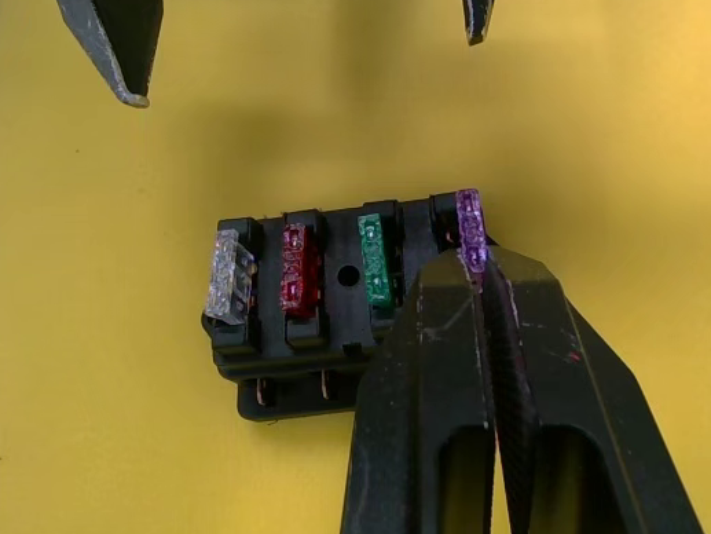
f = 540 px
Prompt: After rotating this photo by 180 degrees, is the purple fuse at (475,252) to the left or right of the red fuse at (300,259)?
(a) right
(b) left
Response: b

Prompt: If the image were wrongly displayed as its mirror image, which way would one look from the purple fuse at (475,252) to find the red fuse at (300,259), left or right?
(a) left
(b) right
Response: b

